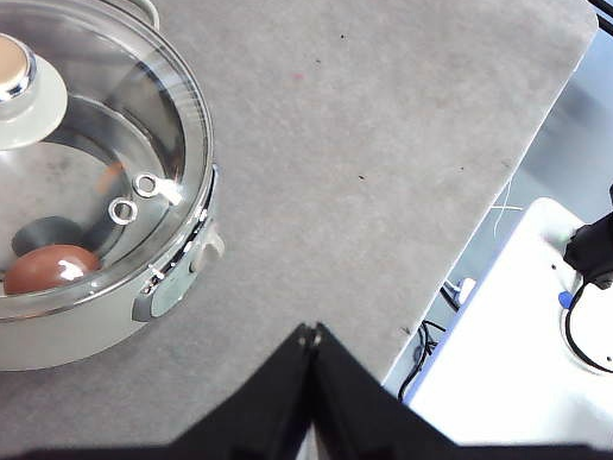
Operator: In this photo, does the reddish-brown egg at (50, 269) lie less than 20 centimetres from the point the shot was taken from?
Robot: no
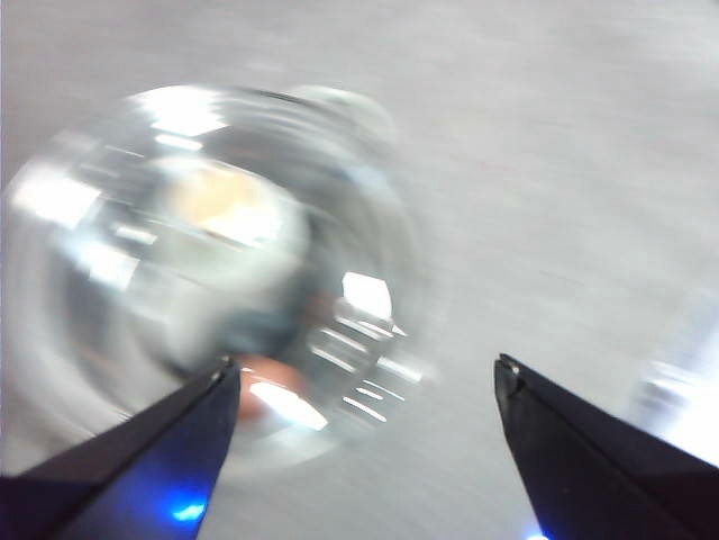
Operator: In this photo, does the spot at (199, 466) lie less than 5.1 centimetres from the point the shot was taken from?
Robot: no
